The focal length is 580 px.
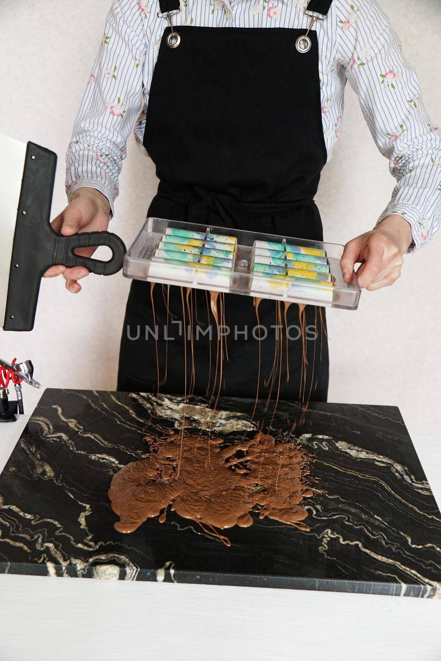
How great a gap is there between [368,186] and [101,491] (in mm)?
1421

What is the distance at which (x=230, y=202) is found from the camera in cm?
129

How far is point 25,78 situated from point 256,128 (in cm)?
102

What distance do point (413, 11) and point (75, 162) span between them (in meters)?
1.23

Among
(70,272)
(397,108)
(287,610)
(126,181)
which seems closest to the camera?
(287,610)

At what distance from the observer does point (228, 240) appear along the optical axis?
43.8 inches

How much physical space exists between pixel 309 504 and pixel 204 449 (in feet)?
0.75

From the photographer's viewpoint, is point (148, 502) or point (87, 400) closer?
point (148, 502)

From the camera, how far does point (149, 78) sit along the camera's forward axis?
127cm

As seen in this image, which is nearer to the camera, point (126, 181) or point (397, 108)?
point (397, 108)

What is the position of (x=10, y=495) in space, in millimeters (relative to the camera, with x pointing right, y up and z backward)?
(-334, -263, -927)

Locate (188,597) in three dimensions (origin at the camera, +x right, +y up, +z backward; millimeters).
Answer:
(-44, -370, -806)

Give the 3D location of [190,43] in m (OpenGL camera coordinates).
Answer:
(-0.06, 0.61, -1.23)

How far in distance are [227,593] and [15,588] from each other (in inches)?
11.6

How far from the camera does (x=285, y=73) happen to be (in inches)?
48.7

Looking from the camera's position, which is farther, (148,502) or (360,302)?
(360,302)

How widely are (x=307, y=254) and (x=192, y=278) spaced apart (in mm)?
265

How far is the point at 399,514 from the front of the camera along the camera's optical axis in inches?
37.4

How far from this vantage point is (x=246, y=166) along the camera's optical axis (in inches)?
49.3

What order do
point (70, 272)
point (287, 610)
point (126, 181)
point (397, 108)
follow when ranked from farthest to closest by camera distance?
point (126, 181) > point (397, 108) > point (70, 272) > point (287, 610)

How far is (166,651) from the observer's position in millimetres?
751

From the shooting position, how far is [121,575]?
813 millimetres

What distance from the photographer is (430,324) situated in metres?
2.10
